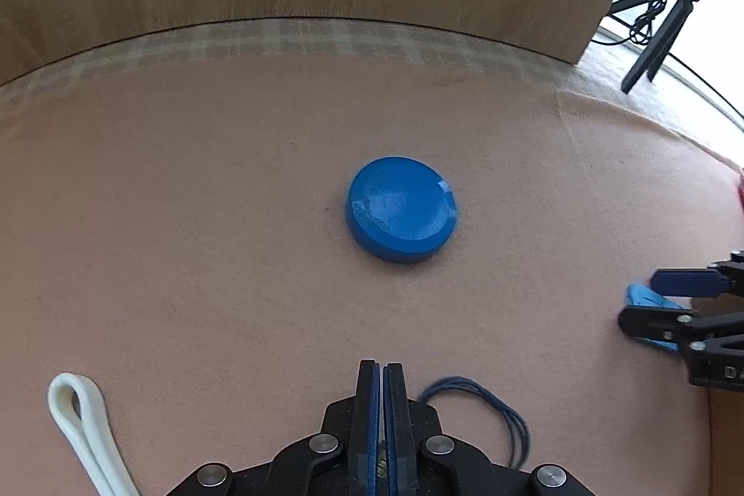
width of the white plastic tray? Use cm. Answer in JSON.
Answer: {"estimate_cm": null}
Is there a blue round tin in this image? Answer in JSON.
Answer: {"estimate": true}
